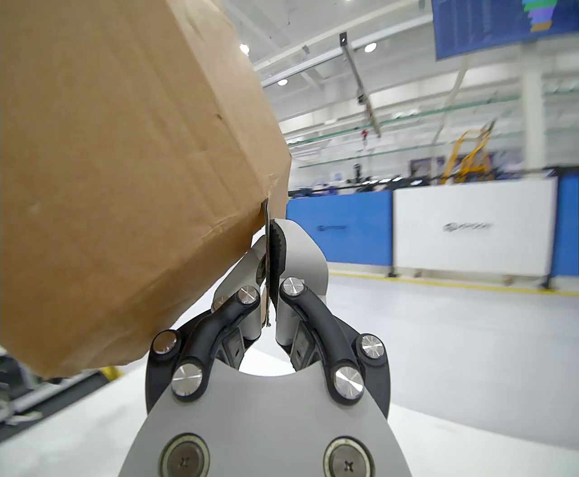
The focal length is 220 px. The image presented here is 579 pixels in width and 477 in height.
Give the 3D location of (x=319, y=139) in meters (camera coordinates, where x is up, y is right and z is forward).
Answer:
(2.265, 1.042, 5.487)

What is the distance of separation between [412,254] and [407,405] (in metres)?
1.743

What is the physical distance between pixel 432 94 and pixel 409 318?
4915mm

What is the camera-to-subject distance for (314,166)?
18.419 ft

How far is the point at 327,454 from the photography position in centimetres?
4.8

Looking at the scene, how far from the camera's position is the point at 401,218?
7.874 feet

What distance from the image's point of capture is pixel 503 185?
1.915 meters

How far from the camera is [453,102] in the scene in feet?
14.404

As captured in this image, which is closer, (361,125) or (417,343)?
(417,343)

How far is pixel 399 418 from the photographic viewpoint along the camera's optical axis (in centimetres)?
35.8

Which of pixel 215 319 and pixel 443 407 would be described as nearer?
pixel 215 319

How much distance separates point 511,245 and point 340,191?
1.825 meters

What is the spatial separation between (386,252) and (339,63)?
12.569ft

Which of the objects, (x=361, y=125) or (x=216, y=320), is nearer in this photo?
(x=216, y=320)

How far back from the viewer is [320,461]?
4.7 cm

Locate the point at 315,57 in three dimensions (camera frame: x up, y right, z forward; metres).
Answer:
(2.810, 0.626, 3.499)

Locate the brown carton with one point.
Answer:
(127, 157)

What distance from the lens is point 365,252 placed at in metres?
2.658
